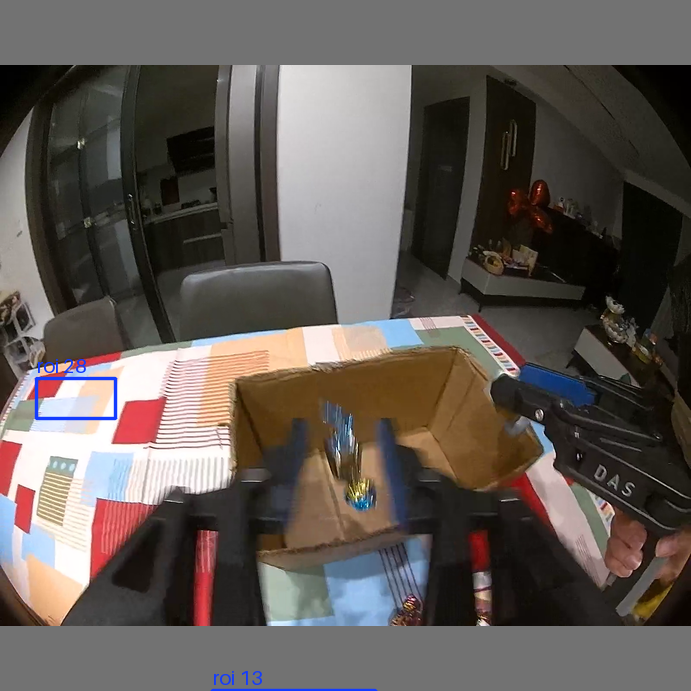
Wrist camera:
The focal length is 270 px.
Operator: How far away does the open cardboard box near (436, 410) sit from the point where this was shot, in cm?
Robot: 32.6cm
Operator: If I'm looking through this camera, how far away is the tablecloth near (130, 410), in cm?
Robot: 35.2cm
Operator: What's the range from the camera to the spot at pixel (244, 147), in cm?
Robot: 88.9cm
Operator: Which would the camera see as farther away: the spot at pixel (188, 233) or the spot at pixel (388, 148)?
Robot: the spot at pixel (188, 233)
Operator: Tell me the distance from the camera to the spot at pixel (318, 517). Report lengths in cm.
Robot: 25.7cm
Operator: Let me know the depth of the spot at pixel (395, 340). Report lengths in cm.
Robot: 52.8cm
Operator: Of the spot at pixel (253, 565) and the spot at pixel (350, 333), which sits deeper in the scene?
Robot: the spot at pixel (350, 333)
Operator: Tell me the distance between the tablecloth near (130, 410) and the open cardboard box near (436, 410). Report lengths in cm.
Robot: 49.8cm
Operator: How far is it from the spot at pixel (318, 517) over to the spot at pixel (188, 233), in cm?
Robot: 330.8cm
